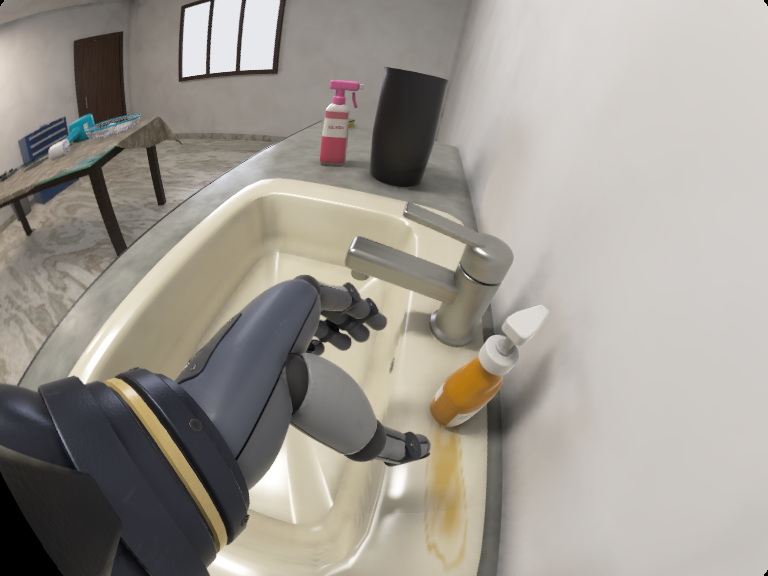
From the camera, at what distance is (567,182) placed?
0.823 ft

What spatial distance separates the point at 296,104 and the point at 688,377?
151.12 inches

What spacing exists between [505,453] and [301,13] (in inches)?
154.23

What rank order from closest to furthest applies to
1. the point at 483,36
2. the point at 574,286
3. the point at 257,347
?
the point at 257,347
the point at 574,286
the point at 483,36

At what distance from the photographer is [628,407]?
0.121 metres

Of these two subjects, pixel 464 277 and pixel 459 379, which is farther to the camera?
pixel 464 277

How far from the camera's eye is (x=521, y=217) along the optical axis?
36.8cm

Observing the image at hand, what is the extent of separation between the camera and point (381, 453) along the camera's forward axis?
119 millimetres

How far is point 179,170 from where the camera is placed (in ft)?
7.906

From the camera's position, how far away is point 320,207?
0.564 metres

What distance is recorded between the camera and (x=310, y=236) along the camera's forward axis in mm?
607

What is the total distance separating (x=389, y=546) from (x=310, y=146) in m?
0.978

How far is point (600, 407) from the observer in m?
0.146

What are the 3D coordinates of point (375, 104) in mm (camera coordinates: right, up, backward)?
(-97, 2095, -2820)

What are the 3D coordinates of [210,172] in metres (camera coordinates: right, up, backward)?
(-1.783, 1.187, -2.415)

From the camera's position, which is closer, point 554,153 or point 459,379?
point 459,379

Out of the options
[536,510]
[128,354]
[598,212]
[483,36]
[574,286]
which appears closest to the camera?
[536,510]

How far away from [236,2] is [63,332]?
4181 millimetres

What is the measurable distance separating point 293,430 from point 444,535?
0.818ft

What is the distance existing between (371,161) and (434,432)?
62.3 centimetres

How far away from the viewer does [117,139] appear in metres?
1.071

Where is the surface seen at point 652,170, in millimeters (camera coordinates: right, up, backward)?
(189, 83, -126)

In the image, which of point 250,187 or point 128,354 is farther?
point 250,187
